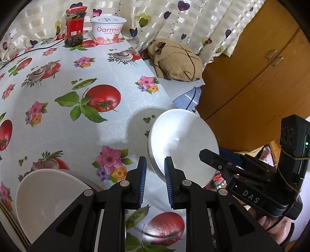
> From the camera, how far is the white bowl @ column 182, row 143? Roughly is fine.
It's about 18 cm away.
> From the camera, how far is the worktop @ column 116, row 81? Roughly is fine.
It's about 22 cm away.
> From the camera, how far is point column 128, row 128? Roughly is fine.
It's about 19 cm away.
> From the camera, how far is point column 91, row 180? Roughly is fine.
It's about 14 cm away.
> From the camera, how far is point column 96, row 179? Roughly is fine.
It's about 14 cm away.
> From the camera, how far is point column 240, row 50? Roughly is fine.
It's about 48 cm away.
